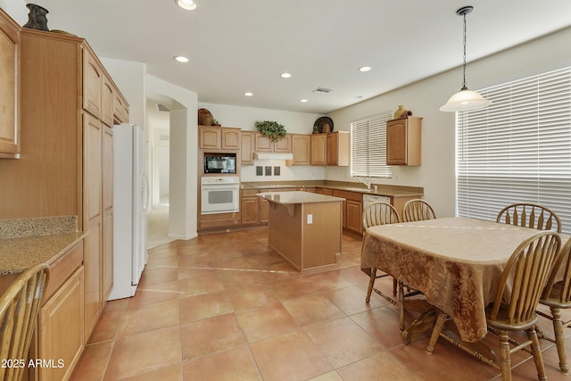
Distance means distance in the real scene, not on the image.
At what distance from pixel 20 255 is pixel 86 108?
98cm

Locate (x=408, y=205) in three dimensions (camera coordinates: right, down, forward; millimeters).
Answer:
(1395, 172, 2957)

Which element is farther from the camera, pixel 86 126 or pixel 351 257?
pixel 351 257

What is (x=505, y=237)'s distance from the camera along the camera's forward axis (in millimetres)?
2016

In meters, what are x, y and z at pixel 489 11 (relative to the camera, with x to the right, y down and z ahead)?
(1.87, -1.65, 2.39)

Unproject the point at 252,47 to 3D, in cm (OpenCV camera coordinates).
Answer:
(-40, -174, 317)

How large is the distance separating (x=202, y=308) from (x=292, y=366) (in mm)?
1109

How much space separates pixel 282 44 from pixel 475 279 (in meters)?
2.97

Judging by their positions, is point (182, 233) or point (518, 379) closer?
point (518, 379)

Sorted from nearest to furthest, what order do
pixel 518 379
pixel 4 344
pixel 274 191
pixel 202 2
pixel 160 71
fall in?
pixel 4 344 < pixel 518 379 < pixel 202 2 < pixel 160 71 < pixel 274 191

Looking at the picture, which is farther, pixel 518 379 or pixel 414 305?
pixel 414 305

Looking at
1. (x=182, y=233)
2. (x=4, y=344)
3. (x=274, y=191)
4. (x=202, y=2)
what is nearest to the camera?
(x=4, y=344)

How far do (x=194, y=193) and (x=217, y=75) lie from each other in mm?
2167

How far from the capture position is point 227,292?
110 inches

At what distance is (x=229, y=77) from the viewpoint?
4.15 meters

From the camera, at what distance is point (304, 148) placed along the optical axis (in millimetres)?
6426

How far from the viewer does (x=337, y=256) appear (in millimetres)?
3717

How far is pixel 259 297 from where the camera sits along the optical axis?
8.84ft

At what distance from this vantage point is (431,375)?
168cm

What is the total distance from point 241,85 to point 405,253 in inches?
153

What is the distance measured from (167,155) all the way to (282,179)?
7110 mm

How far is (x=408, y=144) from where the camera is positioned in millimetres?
4211

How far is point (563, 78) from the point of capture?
274cm
